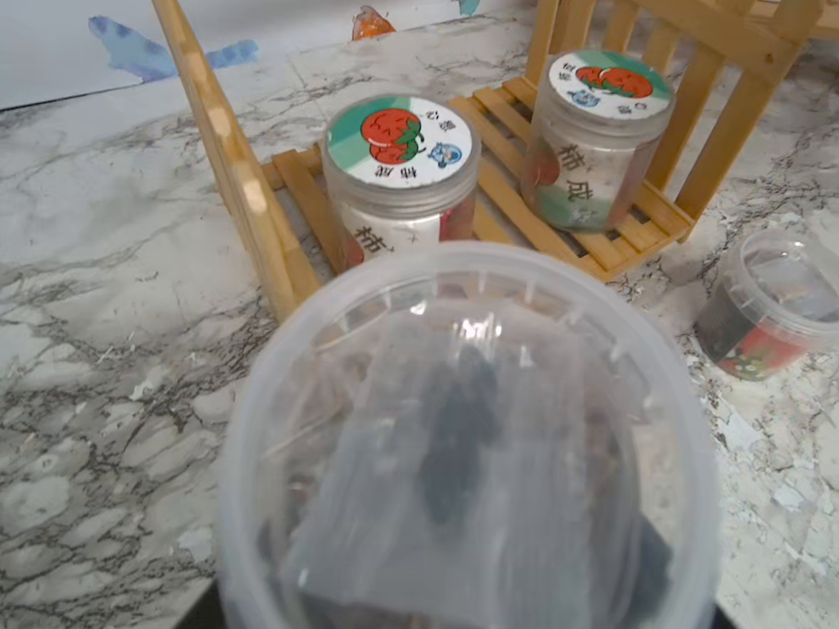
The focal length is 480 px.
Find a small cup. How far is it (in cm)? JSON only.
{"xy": [783, 307], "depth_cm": 25.5}
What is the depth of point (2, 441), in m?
0.25
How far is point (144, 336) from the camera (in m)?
0.29
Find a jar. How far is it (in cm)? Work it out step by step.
Position in the image: (606, 101)
Opposite edges: (533, 116), (647, 165)
Size in the image = √((647 - 533)² + (165 - 116)²) = 124 px
Actual size ≈ 7.6 cm
Distance from the camera = focal length · actual size / size in the image = 480 · 7.6 / 124 = 29.4 cm
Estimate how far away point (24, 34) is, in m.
0.41
